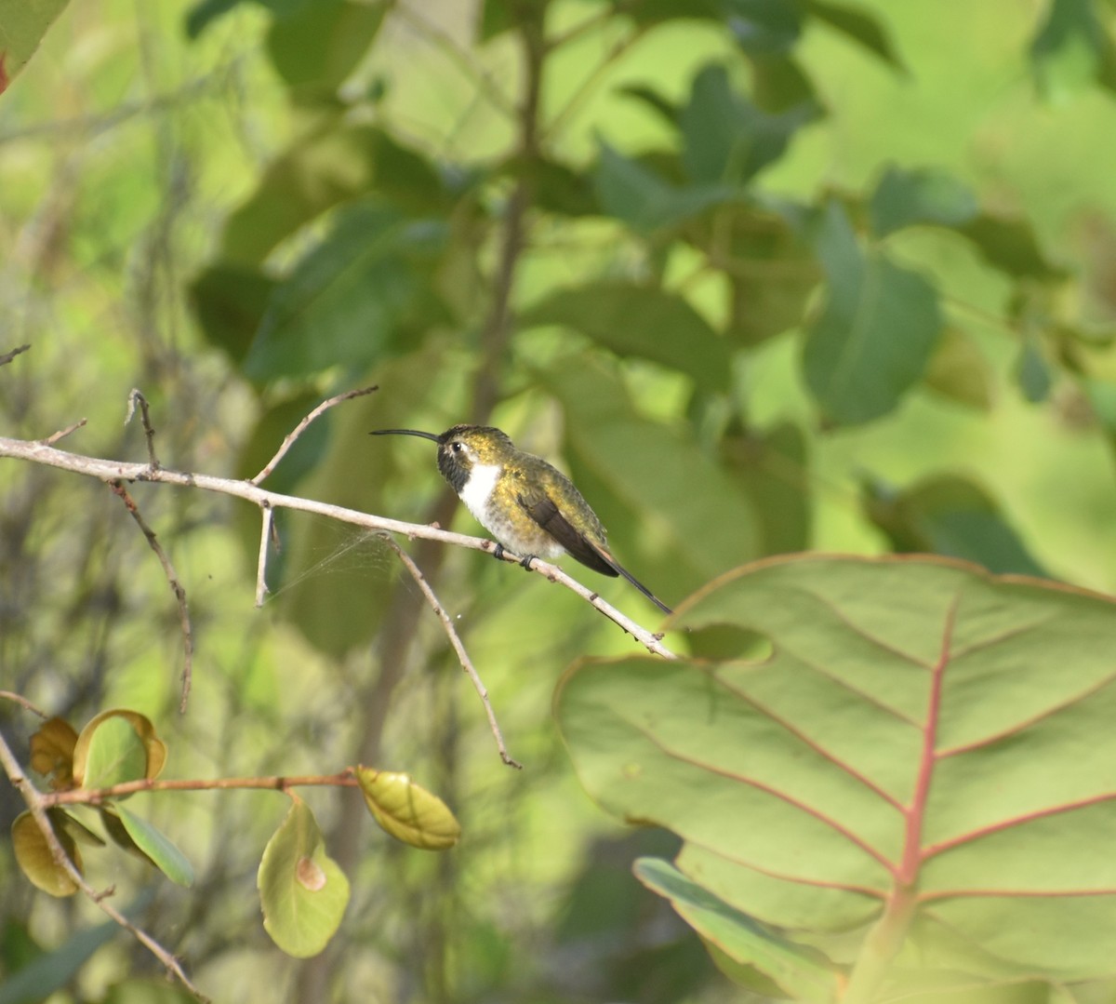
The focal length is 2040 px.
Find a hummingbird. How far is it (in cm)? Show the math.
Location: (523, 500)
Edges: (378, 430), (671, 611)
Size in the image = sqrt((671 - 378)^2 + (611 - 430)^2) = 344 px
True size: about 9.9 cm
Distance from the camera = focal length * true size / size in the image = 2040 * 9.9 / 344 = 58.7 cm
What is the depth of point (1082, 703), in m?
0.400
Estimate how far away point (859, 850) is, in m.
0.421
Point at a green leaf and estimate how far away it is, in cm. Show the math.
Location: (867, 327)
Edges: (836, 202), (867, 421)
Size in the image = sqrt((867 - 836)^2 + (421 - 202)^2) = 221 px
True size: about 7.6 cm
Distance from the camera = focal length * true size / size in the image = 2040 * 7.6 / 221 = 70.2 cm
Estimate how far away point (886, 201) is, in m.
0.722
